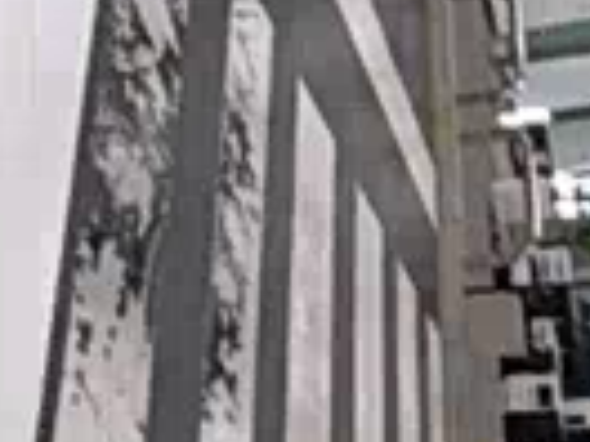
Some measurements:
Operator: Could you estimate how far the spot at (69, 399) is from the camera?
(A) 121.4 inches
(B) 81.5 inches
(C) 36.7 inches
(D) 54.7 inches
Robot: B
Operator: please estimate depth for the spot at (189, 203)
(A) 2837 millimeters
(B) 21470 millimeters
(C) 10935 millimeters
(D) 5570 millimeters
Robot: A
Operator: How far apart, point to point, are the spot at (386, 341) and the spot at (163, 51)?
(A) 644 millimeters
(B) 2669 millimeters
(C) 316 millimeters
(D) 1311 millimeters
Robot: B
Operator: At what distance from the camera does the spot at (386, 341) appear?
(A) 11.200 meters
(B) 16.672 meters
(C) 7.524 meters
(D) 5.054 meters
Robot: D
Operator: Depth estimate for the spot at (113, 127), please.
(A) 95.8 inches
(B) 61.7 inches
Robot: A
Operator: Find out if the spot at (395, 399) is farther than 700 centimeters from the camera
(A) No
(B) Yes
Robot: A
